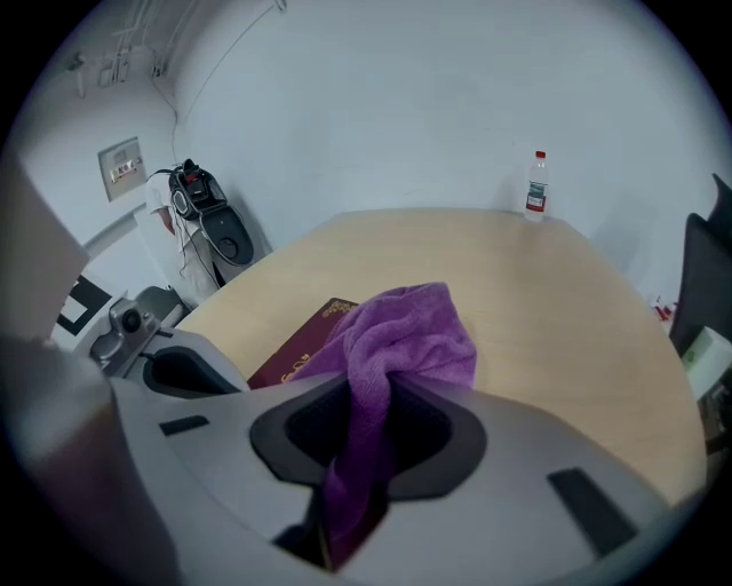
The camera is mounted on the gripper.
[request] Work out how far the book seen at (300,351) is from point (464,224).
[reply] Approx. 21.7 inches.
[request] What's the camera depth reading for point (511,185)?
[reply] Approx. 19.7 inches.
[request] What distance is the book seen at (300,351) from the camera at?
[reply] Approx. 6.0 inches.
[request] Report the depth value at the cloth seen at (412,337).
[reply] Approx. 4.4 inches.
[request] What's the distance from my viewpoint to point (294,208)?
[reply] Approx. 39.9 inches.
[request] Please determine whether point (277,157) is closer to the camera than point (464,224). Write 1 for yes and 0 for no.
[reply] 0
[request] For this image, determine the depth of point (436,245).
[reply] Approx. 15.4 inches.
